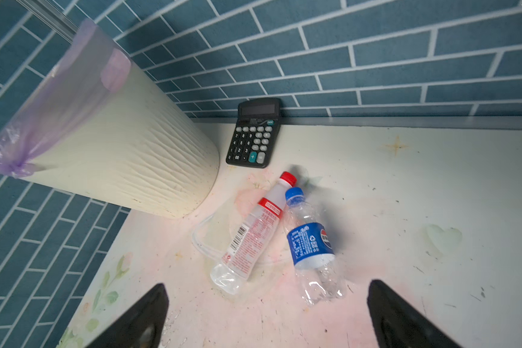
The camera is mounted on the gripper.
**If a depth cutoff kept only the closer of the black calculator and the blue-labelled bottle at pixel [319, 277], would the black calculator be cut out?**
yes

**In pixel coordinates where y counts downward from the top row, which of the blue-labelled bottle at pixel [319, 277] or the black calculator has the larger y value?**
the blue-labelled bottle

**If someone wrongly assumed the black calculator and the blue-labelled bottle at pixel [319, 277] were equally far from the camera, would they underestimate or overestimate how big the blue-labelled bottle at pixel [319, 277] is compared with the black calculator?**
overestimate

